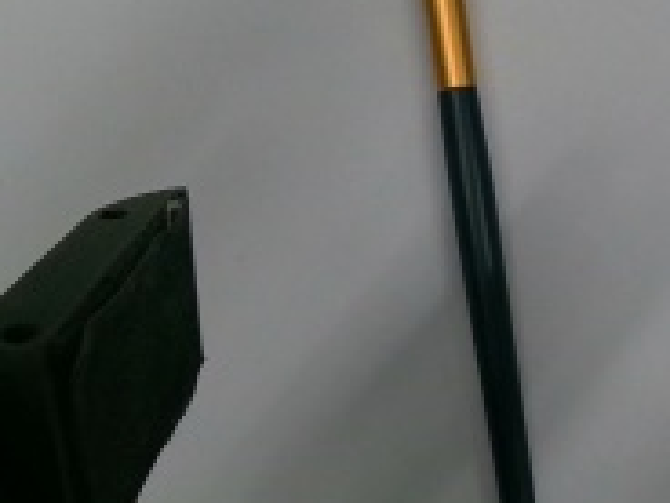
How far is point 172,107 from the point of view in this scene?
0.502 feet

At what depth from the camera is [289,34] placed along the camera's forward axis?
0.496 ft

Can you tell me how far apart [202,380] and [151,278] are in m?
0.063

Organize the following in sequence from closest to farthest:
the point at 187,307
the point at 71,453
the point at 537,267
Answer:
the point at 71,453, the point at 187,307, the point at 537,267

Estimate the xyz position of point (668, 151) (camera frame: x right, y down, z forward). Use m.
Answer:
(0.063, -0.019, 0.142)

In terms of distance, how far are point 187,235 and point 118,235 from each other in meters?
0.014

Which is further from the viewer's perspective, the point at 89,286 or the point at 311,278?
the point at 311,278

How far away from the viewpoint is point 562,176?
0.144m

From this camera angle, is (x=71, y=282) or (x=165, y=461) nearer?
(x=71, y=282)

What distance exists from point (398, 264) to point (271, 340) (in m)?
0.027

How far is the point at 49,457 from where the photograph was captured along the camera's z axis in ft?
0.237

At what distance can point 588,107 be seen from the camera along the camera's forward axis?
14.4cm

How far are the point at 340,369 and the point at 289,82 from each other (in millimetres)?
55

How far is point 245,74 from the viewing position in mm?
152

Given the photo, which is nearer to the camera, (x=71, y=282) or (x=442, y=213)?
(x=71, y=282)

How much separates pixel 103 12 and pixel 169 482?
0.293 feet

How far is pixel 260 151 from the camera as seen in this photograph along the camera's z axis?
0.151 metres

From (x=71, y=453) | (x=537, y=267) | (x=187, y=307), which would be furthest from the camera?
(x=537, y=267)

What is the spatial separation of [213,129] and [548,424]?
3.27 inches

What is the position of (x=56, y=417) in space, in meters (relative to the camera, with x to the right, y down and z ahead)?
(-0.024, 0.014, 0.072)

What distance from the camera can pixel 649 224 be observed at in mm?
142

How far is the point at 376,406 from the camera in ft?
0.480

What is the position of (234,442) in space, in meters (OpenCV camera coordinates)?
(-0.018, 0.035, 0.149)
